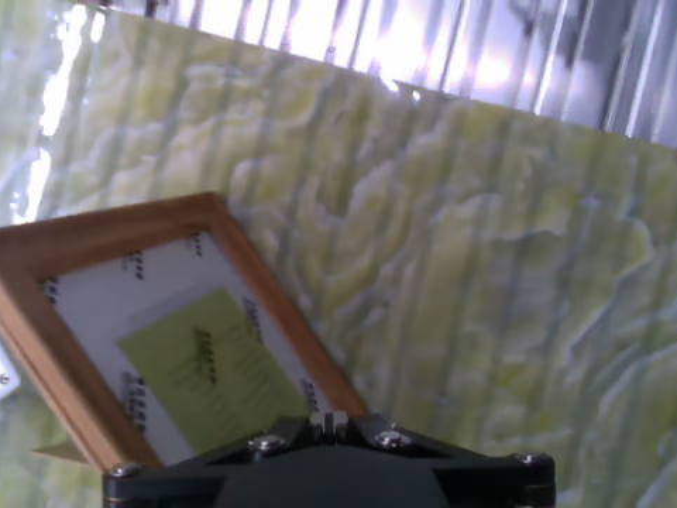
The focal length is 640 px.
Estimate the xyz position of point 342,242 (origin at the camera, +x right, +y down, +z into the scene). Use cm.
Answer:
(0.3, -1.0, 54.6)

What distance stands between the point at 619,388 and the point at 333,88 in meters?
0.353

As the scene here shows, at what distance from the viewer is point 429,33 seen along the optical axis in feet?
1.785

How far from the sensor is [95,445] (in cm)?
29.8

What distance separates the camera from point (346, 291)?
54.7cm

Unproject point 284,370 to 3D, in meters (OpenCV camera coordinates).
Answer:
(-0.041, 0.089, 0.486)

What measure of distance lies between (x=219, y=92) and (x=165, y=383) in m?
0.278

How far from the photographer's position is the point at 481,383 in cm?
54.6

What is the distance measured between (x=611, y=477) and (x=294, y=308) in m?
0.306

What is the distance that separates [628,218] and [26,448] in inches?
21.70

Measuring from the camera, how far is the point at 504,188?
543 mm

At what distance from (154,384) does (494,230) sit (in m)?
0.314

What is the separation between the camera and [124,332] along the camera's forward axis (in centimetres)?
36.1

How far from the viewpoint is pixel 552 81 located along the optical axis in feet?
1.778

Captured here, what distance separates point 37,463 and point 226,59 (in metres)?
0.383

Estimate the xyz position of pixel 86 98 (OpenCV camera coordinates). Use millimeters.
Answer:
(-216, -134, 548)

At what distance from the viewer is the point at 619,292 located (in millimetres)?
542

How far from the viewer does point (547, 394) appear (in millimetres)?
545
